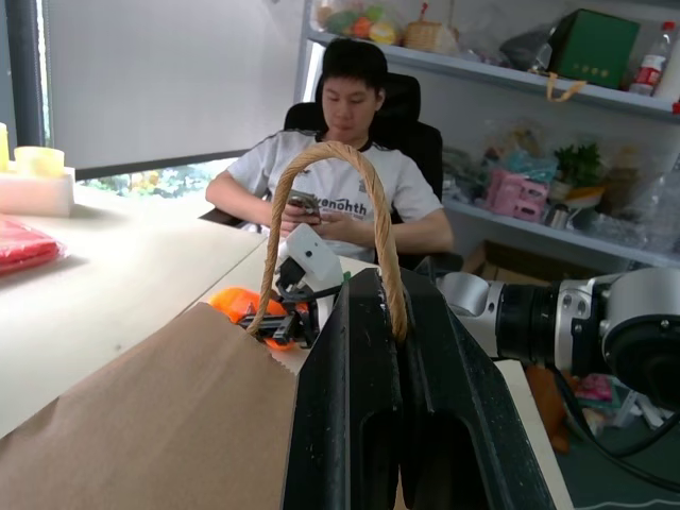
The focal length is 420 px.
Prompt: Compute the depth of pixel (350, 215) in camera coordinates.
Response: 104.1 centimetres

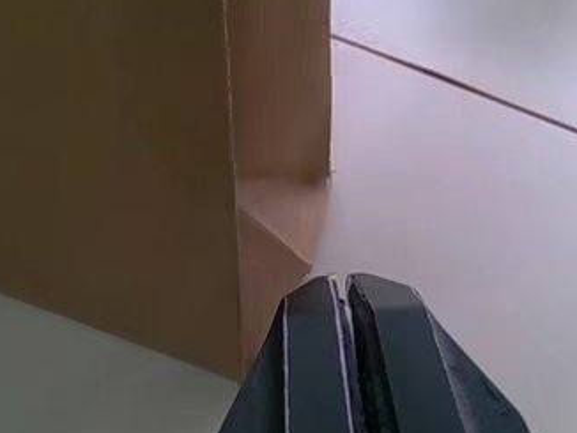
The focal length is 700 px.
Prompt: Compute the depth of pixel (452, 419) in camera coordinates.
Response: 6.4 centimetres

